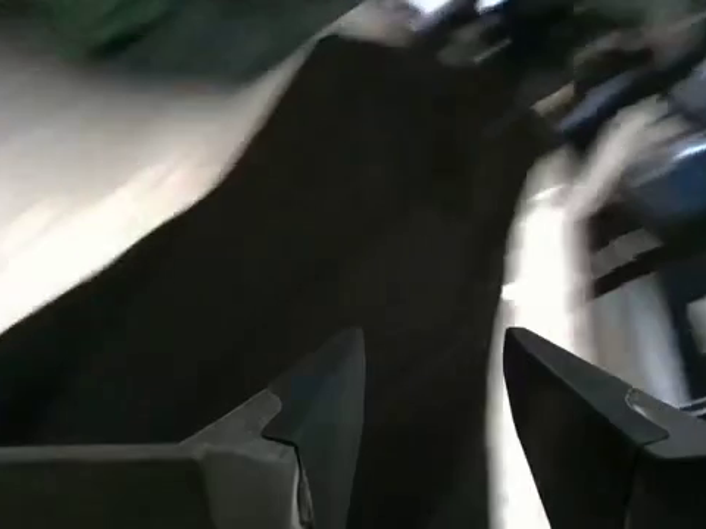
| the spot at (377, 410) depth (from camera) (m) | 0.24 |
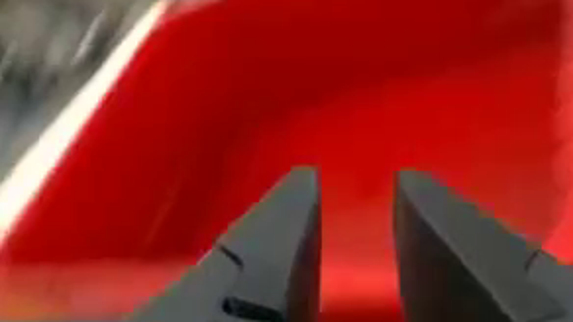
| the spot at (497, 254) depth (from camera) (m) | 0.07 |
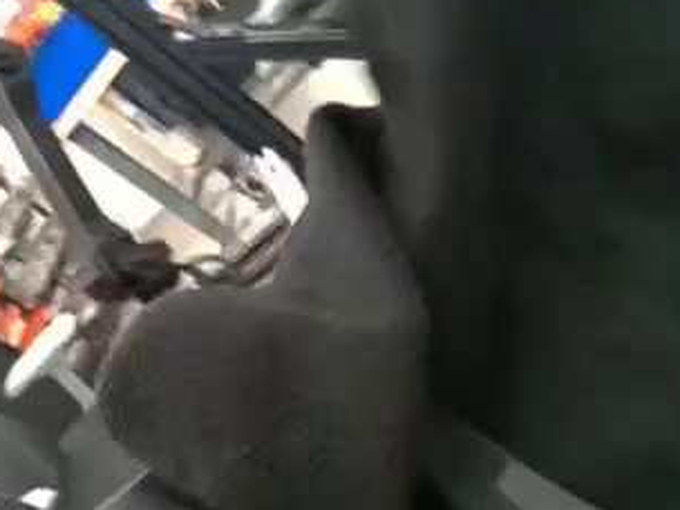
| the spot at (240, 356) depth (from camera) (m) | 0.07 |
